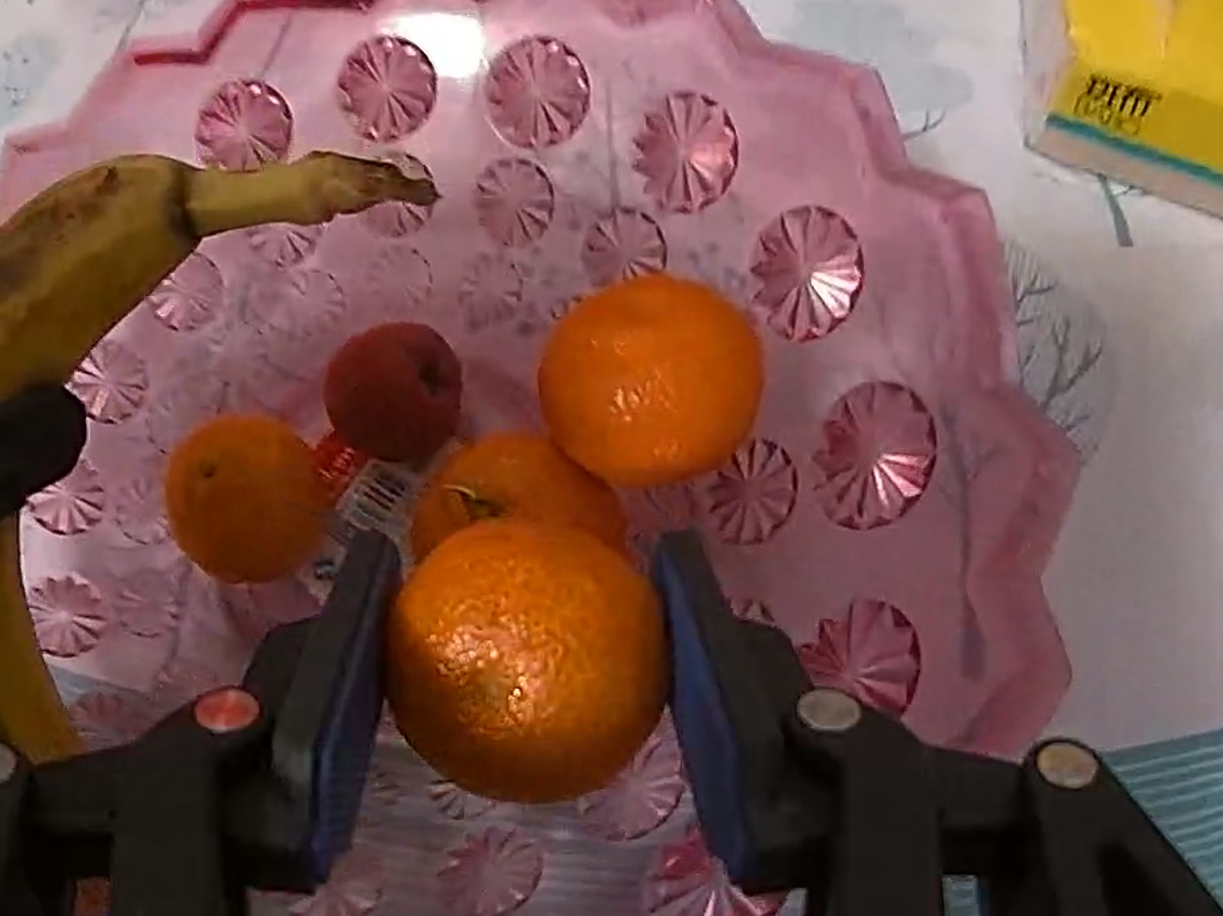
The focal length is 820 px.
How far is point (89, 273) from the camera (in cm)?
13.9
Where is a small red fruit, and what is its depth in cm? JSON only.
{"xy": [394, 390], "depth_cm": 18.8}
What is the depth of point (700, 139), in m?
0.188
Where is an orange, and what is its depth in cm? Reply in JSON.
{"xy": [529, 659], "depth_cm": 9.2}
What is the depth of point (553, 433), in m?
0.168
